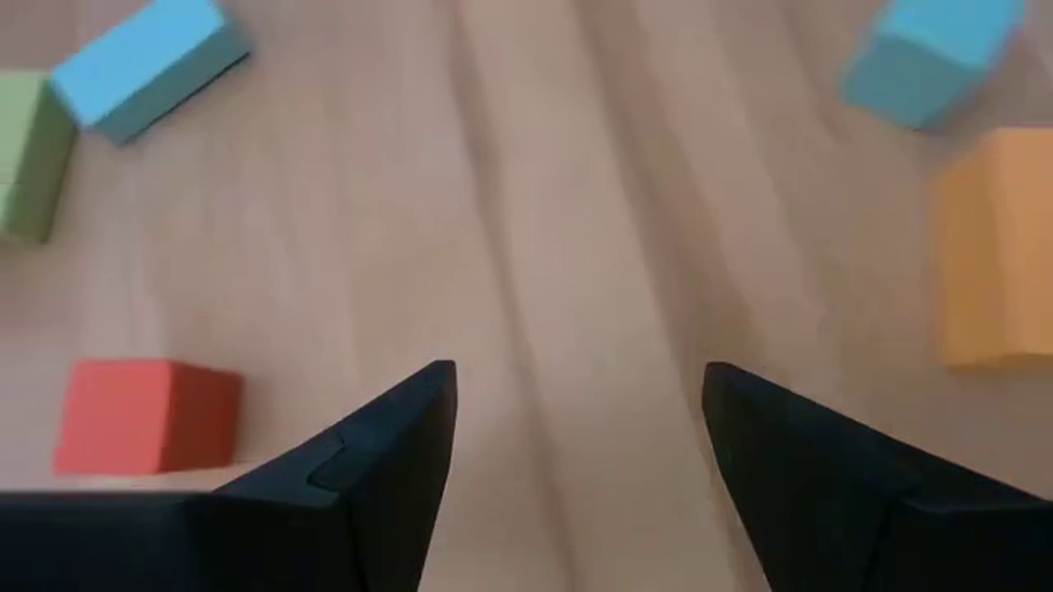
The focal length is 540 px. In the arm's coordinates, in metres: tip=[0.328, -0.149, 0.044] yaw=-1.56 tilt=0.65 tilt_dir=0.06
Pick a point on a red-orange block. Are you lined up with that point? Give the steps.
Red-orange block: at (152, 408)
Where the gripper would land if lowered vertically: (572, 414)
Gap right in the picture ≈ -0.109 m
Gap up in the picture ≈ -0.001 m
Picture right, in the arm's axes = (cos(yaw), sin(yaw)) = (cos(-1.56), sin(-1.56)) = (0.011, -1.000)
Picture up, in the arm's axes = (-sin(yaw), cos(yaw)) = (1.000, 0.011)
Move = gap right × picture right + gap up × picture up = -0.109 × (0.011, -1.000) + (-0.001) × (1.000, 0.011) = (-0.002, 0.109) m
Goal = tip + move = (0.328, -0.149) + (-0.002, 0.109) = (0.326, -0.040) m
Length of the move = √((-0.002)² + 0.109²) = 0.109 m
Lined up (within 0.02 m)? 0.109 ≥ 0.02, so no
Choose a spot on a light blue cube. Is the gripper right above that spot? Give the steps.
Light blue cube: at (140, 68)
Where the gripper would land if lowered vertically: (572, 414)
Gap right in the picture ≈ -0.146 m
Gap up in the picture ≈ 0.116 m
Picture right, in the arm's axes = (cos(yaw), sin(yaw)) = (cos(-1.56), sin(-1.56)) = (0.011, -1.000)
Picture up, in the arm's axes = (-sin(yaw), cos(yaw)) = (1.000, 0.011)
Move = gap right × picture right + gap up × picture up = -0.146 × (0.011, -1.000) + 0.116 × (1.000, 0.011) = (0.114, 0.147) m
Goal = tip + move = (0.328, -0.149) + (0.114, 0.147) = (0.442, -0.002) m
Length of the move = √(0.114² + 0.147²) = 0.186 m
Lined up (within 0.02 m)? 0.186 ≥ 0.02, so no
